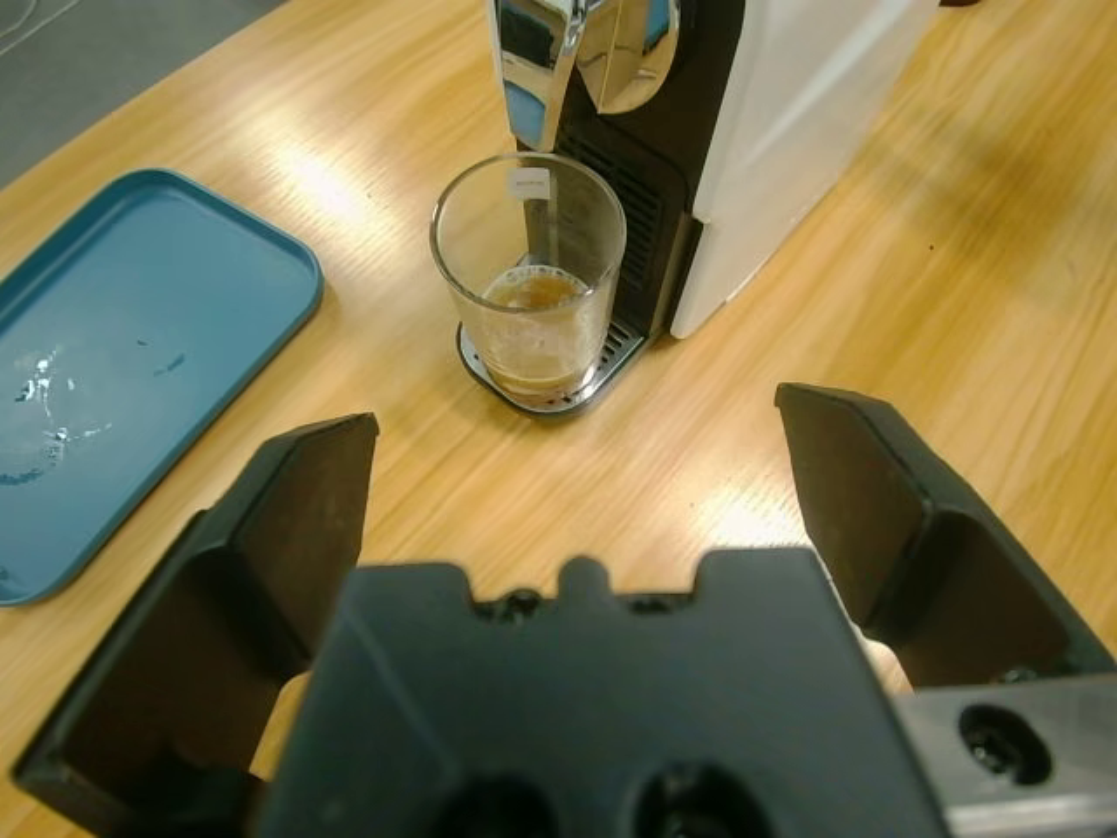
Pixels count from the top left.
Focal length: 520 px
Q1. open gripper how much for the coffee in centimetres? Roughly is fine. Answer in JSON.
A1. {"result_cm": 4}

Q2. What is the true length of the coffee, not its size in pixels in centimetres? Roughly is fine. Answer in JSON.
A2. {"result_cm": 6}

